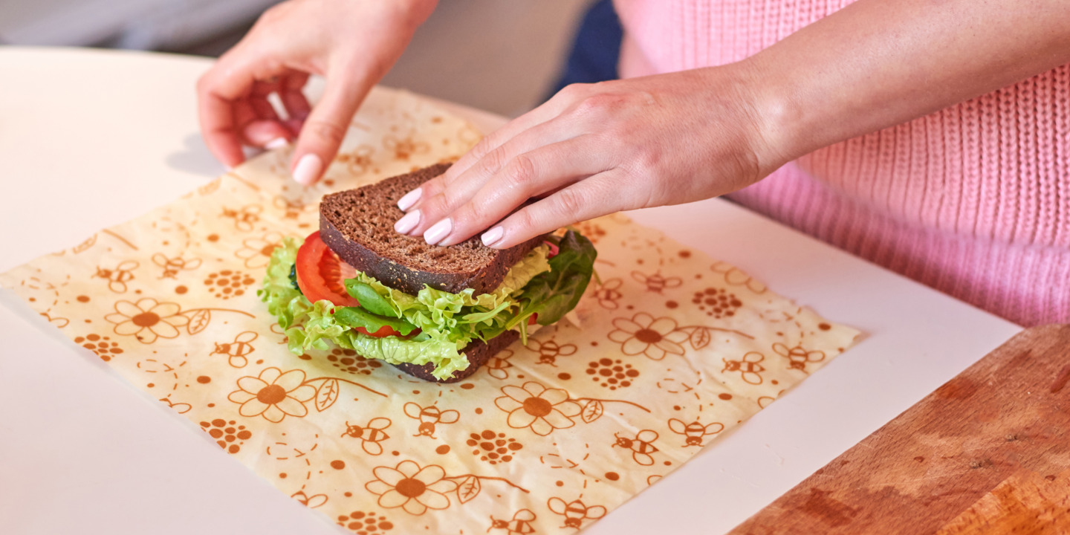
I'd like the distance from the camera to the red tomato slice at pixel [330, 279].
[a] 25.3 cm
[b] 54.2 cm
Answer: b
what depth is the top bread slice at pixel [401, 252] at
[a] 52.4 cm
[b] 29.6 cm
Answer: a
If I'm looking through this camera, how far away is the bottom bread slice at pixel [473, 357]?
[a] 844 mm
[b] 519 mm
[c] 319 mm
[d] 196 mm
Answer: b
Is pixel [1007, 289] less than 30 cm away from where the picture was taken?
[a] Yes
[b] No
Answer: b
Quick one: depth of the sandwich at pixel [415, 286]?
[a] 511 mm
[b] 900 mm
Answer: a
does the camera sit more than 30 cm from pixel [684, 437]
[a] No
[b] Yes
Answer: b
